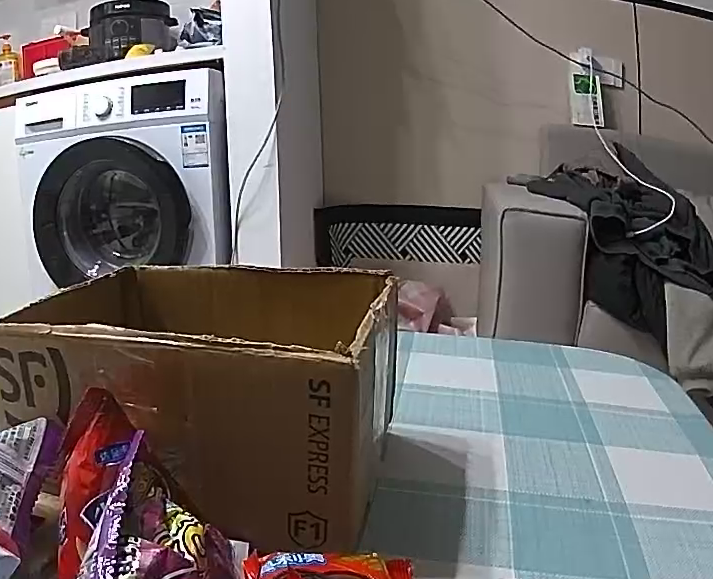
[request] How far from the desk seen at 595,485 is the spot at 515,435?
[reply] Approx. 77 millimetres.
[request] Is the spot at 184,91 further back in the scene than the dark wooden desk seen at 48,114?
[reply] No dark wooden desk in this image.
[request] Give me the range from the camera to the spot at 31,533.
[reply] Approx. 218 millimetres.
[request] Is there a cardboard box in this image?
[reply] Yes.
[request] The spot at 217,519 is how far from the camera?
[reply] Approx. 263 millimetres.
